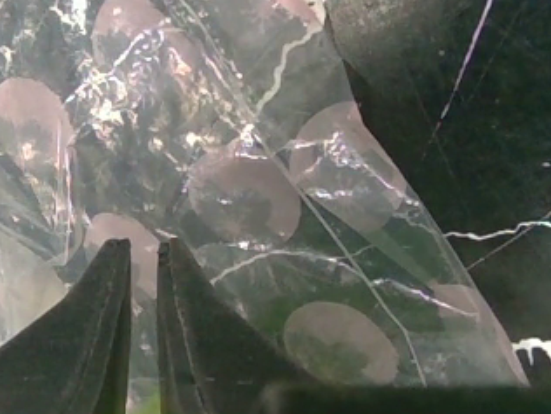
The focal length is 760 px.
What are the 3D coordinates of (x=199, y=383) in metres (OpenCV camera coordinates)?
(-0.008, 0.019, 0.082)

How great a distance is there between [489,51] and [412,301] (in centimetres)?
5.3

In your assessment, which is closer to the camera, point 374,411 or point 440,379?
point 374,411

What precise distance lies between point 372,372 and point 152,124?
73mm

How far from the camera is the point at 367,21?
14.6cm

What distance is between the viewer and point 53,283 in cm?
20.0

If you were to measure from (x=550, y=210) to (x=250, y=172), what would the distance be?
58 millimetres

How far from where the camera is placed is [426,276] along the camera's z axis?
0.526 feet

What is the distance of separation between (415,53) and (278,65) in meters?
0.026

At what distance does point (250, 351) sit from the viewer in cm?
9.1

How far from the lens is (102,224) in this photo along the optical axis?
0.605 feet

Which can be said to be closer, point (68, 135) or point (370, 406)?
point (370, 406)

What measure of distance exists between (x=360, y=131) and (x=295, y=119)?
0.013 m

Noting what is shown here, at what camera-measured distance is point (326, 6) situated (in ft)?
0.482

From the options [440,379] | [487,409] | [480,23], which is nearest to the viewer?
[487,409]

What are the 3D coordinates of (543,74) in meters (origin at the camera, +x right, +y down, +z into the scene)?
(0.046, -0.023, 0.139)

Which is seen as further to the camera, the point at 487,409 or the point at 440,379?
the point at 440,379

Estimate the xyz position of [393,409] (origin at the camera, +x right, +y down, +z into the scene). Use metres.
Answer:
(0.005, 0.009, 0.036)

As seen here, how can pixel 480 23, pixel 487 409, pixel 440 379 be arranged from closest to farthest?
pixel 487 409
pixel 480 23
pixel 440 379

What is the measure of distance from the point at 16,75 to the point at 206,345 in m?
0.109

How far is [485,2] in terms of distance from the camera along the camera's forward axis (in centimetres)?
13.7

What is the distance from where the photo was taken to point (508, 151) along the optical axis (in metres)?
0.147

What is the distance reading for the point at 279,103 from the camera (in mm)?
155
